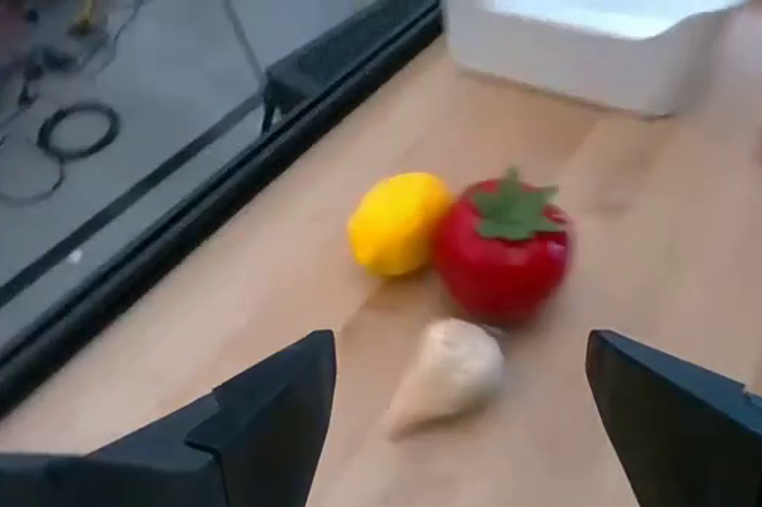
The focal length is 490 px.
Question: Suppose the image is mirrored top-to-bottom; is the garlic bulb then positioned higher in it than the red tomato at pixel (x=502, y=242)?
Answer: Yes

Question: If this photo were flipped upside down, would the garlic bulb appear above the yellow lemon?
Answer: Yes

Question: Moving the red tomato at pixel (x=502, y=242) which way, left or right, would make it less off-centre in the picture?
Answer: Left

